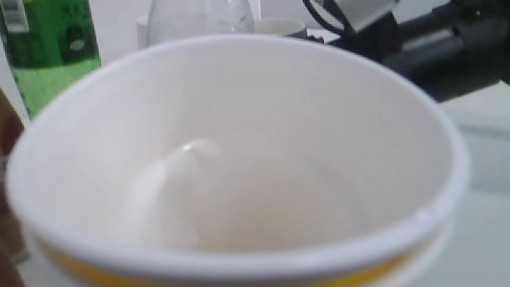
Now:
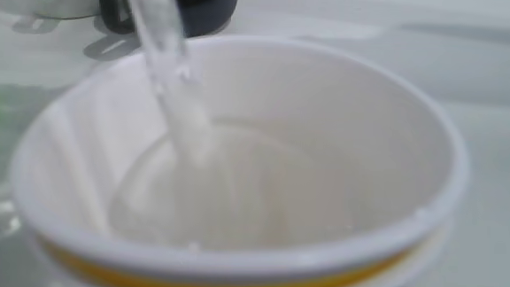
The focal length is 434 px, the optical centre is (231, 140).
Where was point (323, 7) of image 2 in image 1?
hidden
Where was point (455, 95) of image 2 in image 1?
[500, 187]
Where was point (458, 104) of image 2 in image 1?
[502, 195]
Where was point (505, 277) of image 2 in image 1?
out of view
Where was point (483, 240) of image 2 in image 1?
out of view
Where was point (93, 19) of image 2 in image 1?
hidden
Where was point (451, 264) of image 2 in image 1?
out of view
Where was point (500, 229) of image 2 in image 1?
out of view
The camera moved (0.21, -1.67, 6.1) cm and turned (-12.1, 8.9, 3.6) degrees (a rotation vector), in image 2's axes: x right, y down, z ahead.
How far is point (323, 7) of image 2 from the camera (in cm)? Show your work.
In image 1: hidden, so can't triangulate
Estimated depth: about 35.5 cm
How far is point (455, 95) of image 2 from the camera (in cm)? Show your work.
In image 1: (500, 187)
Lens distortion: small
With the camera's turn undone = (500, 187) rotated by (12.1, -8.9, -3.6) degrees = (414, 81)
Shift in x = 414 - 455 = -41 px
Pixels from centre = 414 - 231 = 183 px
Depth = (focal length * move right - pixels from centre * move ahead) / shift = (434 * 0.21 - 183 * 6.1) / (-41) = (91.14 - 1116.3) / (-41) = -1025.16 / (-41) = 25.0 cm
